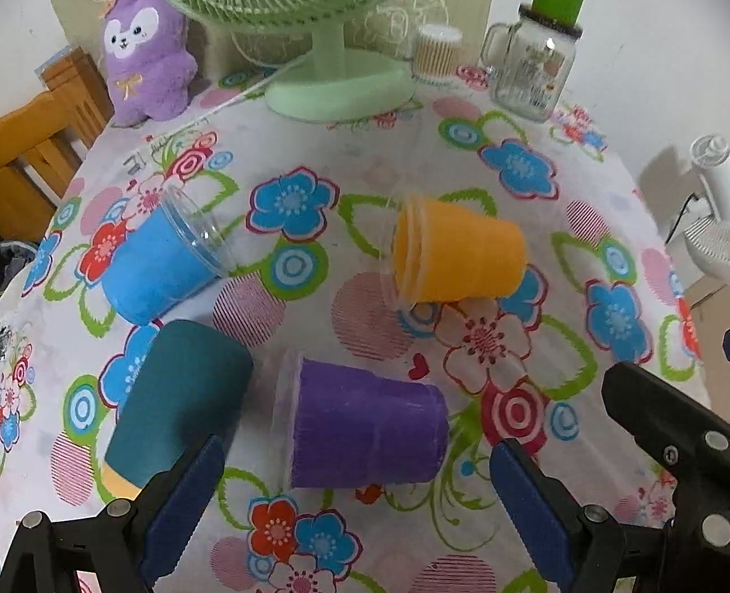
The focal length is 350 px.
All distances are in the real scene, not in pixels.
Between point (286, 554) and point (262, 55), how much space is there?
1.828 feet

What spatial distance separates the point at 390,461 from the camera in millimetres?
141

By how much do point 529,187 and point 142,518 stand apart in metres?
0.351

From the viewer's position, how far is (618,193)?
0.302 m

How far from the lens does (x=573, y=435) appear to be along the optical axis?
0.190 metres

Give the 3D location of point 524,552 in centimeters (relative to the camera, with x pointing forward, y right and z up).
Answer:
(15.7, 10.4, -15.7)

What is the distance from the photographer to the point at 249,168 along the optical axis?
29.8 centimetres

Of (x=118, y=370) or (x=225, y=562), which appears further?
(x=118, y=370)

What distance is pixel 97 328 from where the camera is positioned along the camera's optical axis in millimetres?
225

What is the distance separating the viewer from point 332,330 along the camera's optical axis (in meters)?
0.224

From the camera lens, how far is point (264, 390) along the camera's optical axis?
20.6 cm

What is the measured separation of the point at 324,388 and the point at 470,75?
0.461m

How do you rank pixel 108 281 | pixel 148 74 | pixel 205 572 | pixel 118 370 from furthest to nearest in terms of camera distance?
pixel 148 74
pixel 118 370
pixel 108 281
pixel 205 572

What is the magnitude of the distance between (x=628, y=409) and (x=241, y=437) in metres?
0.201

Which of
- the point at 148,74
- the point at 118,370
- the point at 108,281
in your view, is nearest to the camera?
the point at 108,281

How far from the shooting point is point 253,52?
0.383 meters

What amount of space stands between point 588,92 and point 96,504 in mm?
800

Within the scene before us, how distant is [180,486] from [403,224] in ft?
0.651

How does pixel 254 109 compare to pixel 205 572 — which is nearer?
pixel 205 572

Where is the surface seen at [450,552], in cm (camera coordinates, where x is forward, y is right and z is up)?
(16.0, 5.3, -15.0)

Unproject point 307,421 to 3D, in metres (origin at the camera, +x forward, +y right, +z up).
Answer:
(0.130, -0.023, -0.049)

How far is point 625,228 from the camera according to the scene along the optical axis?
27.8 centimetres
